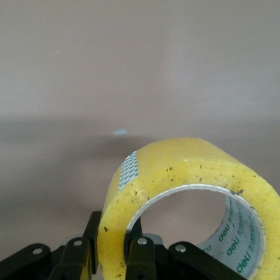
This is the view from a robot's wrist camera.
(1) How far is the point at (25,38) located from the tape @ (199,199)? (Unit: millimetres)
Solution: 280 millimeters
(2) Which is the far one, the point at (178,142) or the point at (83,177)?
Solution: the point at (83,177)
(3) Is the point at (231,166) nearer to the camera than the tape @ (199,199), or the other way round?
Solution: the point at (231,166)
(4) Find the distance between the point at (155,110) and the camera. (Unit: millimetres)
Solution: 266 millimeters
(5) So is the point at (105,139) further from the camera than 100 millimeters, would you say? Reply YES or NO.
Solution: YES
(6) Would you say the point at (25,38) lies more than 400 millimeters from where the camera is? Reply YES or NO.
Solution: NO
